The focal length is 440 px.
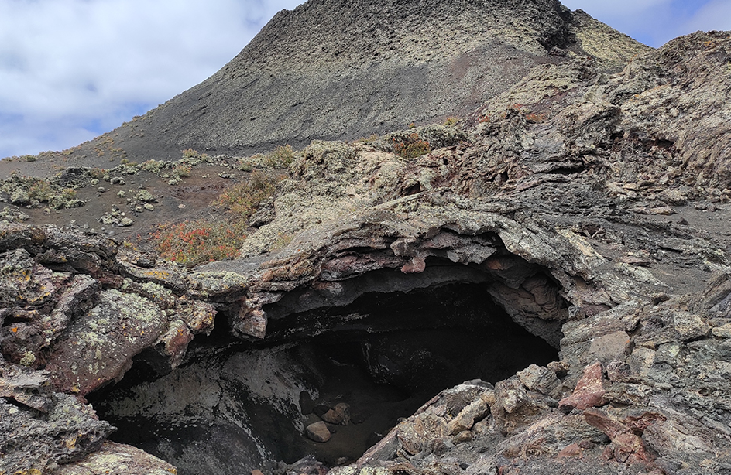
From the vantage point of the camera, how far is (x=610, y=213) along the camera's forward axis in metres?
8.22

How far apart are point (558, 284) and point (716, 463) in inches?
165

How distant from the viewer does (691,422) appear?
315 centimetres

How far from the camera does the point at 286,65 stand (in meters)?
47.6

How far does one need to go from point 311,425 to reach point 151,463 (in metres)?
3.74

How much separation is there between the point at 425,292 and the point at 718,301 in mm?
4152

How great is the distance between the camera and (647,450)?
315 cm

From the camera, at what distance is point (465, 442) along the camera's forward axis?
189 inches

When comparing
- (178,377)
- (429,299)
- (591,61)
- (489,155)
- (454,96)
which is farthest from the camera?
(454,96)

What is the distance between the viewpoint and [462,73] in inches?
1310

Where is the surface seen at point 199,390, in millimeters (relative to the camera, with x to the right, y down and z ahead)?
(-2456, 2264, 6505)

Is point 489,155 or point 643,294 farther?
point 489,155

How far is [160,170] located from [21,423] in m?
25.0

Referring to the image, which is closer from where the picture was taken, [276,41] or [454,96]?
[454,96]

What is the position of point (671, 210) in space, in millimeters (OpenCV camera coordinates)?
(5929, -516, 8386)

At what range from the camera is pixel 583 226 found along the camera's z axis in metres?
7.79

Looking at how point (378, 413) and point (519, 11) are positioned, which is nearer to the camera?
point (378, 413)

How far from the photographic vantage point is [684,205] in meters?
8.74

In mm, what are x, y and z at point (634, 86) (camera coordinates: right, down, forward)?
(8064, -4534, 13011)

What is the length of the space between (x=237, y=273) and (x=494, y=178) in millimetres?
6918

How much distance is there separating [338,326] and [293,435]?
187 centimetres

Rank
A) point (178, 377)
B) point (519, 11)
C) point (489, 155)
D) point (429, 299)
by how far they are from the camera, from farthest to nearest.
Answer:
1. point (519, 11)
2. point (489, 155)
3. point (429, 299)
4. point (178, 377)

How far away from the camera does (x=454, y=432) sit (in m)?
4.97
